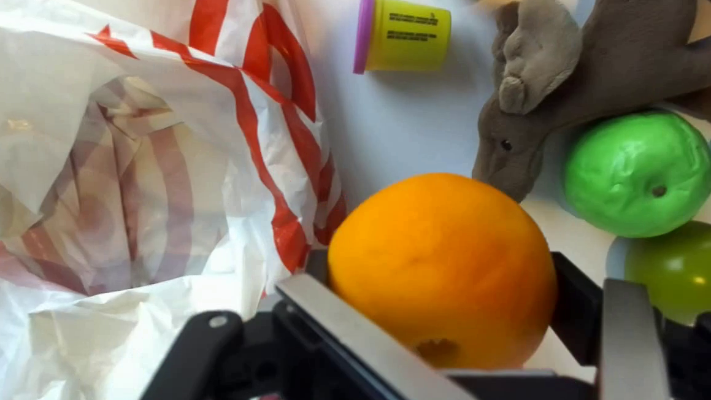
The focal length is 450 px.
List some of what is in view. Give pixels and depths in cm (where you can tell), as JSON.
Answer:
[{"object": "darker green fruit", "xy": [684, 273], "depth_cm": 28.8}, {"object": "yellow tub", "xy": [408, 34], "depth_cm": 26.9}, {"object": "orange", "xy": [441, 267], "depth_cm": 11.9}, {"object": "white bag", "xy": [226, 169]}, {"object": "bright green fruit", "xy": [638, 175], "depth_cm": 26.1}, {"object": "brown plush animal", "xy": [626, 65], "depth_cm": 25.2}]

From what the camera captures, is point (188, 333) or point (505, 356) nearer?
point (188, 333)

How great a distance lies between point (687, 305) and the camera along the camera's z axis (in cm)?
28.9

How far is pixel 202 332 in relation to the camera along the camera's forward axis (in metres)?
0.101

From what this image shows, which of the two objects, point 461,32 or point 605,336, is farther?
point 461,32

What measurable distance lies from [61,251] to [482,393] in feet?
1.235

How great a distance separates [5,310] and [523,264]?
0.388m

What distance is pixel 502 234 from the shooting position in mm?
129

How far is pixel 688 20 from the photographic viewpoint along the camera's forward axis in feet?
0.786

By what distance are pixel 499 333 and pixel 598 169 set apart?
0.631 ft

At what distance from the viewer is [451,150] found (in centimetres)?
32.7

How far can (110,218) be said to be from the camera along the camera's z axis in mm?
357

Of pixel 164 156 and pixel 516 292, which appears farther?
pixel 164 156

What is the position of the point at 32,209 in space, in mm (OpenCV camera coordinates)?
(-244, 7, 338)

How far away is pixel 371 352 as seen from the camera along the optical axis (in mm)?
88

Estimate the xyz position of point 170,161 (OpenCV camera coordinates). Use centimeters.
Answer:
(-14.2, -2.9, 34.6)

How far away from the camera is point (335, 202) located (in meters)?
0.326

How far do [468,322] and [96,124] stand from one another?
317mm
